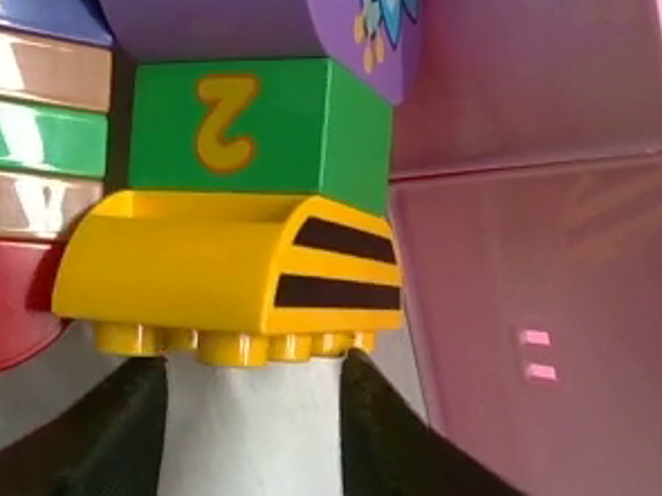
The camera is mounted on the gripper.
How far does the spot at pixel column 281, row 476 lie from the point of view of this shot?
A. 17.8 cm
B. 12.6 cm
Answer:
A
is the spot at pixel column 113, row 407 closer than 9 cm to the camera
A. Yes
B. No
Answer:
B
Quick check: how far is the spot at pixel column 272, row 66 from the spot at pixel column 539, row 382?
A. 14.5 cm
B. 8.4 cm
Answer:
B
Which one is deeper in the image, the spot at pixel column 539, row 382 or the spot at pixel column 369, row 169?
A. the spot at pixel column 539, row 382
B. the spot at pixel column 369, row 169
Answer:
A
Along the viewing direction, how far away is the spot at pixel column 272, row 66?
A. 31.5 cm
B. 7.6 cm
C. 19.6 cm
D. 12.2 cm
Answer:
D
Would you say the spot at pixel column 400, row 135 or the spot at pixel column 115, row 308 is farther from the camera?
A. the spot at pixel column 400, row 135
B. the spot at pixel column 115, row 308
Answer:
A
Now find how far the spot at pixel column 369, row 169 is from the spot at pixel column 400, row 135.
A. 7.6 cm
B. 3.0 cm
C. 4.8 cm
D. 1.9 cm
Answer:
C
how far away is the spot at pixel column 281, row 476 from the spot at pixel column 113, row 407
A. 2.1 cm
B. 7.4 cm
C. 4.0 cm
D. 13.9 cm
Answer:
B
